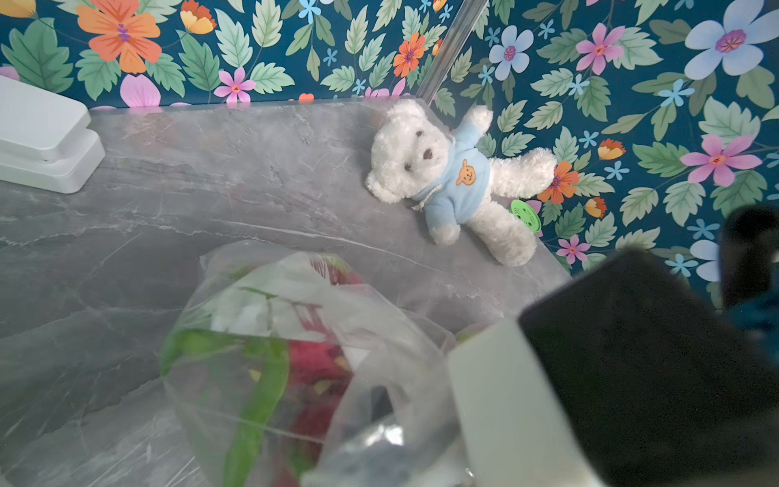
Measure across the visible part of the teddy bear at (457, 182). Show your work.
True size ~ 22.2 cm
Endpoints: (439, 244), (482, 105)
Apparent size = sqrt((482 - 439)**2 + (244 - 105)**2) = 145 px
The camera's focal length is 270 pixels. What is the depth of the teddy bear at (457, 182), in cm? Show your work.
Depth = focal length * true size / apparent size = 270 * 22.2 / 145 = 41.3 cm
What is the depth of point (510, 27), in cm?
55.6
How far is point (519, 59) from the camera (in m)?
0.561
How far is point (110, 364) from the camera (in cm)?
22.1
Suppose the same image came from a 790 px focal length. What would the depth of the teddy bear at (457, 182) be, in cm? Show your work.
Depth = focal length * true size / apparent size = 790 * 22.2 / 145 = 121.0 cm
